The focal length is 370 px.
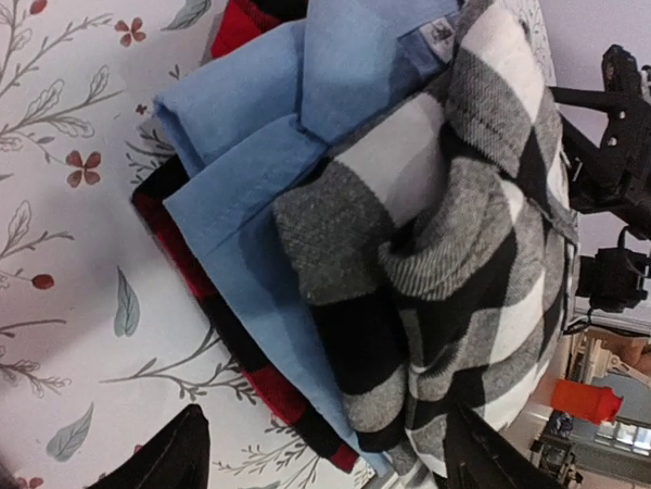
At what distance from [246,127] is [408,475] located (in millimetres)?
191

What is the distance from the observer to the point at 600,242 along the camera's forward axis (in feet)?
1.992

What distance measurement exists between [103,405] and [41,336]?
3.8 centimetres

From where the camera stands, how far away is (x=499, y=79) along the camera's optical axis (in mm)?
89

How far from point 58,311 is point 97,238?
0.100 feet

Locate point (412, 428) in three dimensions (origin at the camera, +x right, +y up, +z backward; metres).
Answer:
(0.039, -0.083, -0.149)

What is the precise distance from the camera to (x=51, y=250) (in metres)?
0.103

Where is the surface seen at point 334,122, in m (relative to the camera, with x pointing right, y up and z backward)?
(0.003, 0.037, -0.108)

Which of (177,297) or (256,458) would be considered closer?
(177,297)

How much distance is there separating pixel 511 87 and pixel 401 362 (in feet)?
0.303

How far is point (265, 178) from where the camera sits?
0.345ft

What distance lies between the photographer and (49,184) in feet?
0.330

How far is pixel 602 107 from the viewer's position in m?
0.182

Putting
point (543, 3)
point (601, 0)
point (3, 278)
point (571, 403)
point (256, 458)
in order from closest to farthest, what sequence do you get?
point (3, 278), point (256, 458), point (601, 0), point (543, 3), point (571, 403)

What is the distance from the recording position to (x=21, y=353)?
0.097m

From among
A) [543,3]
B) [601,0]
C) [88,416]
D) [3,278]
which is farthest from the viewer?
[543,3]

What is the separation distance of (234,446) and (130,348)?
2.98 inches

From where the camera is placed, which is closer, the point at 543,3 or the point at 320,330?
the point at 320,330

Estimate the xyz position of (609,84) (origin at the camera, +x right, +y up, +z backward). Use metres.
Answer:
(0.246, 0.137, -0.234)

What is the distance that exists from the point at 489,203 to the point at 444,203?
0.042 ft

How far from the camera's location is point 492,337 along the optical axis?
0.408 ft

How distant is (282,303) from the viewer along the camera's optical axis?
12.1 centimetres

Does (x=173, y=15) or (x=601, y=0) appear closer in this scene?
(x=173, y=15)
